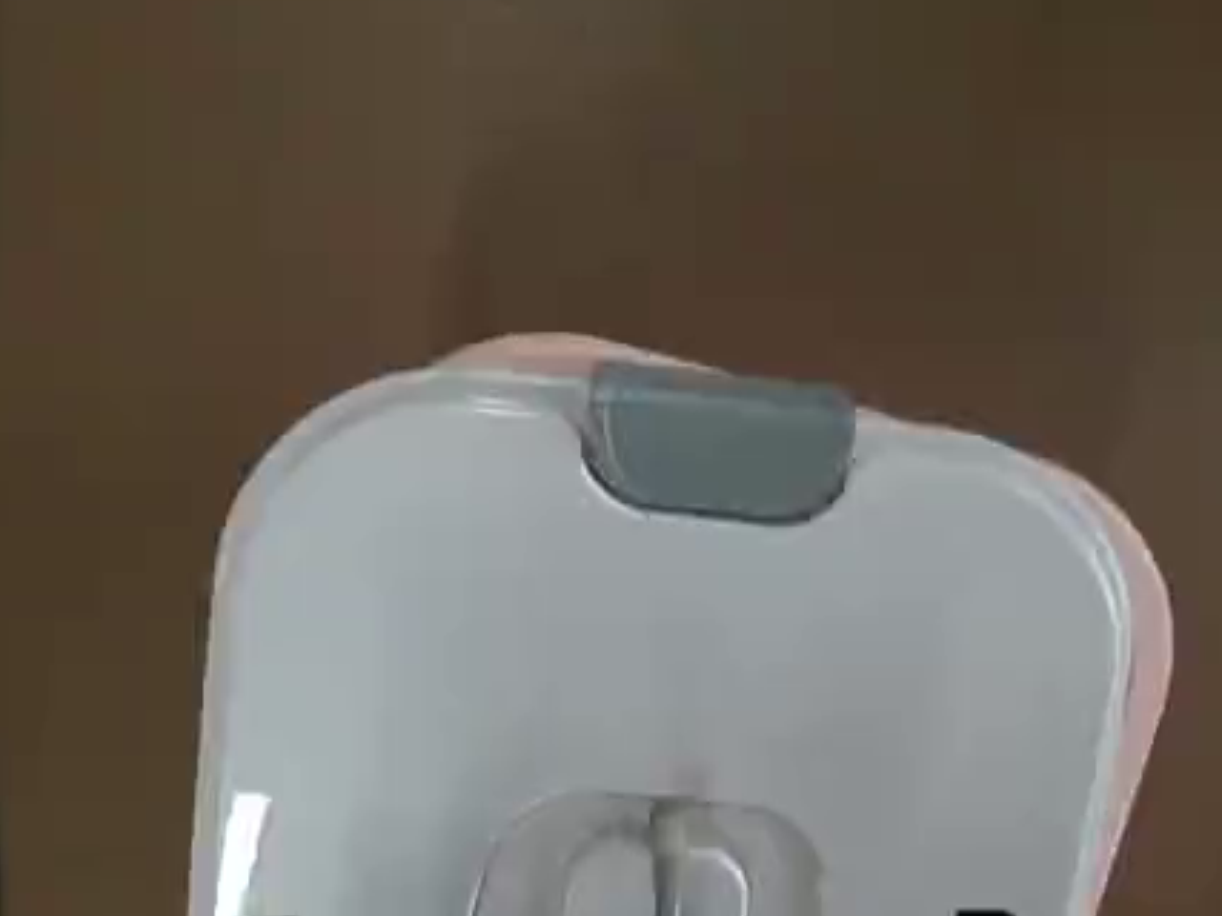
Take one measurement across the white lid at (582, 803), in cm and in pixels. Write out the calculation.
Real size ≈ 24.7 cm
Edges: (201, 779), (1112, 838)
Size in the image = √((1112 - 201)² + (838 - 779)²) = 913 px
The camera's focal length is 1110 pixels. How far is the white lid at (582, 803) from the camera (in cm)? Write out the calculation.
Distance from the camera = focal length × real size / size in the image = 1110 × 24.7 / 913 = 30.0 cm
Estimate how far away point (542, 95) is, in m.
0.406
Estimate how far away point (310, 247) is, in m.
0.407
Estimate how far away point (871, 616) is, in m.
0.290
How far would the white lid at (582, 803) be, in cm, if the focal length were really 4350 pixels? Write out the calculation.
Distance from the camera = focal length × real size / size in the image = 4350 × 24.7 / 913 = 117.7 cm
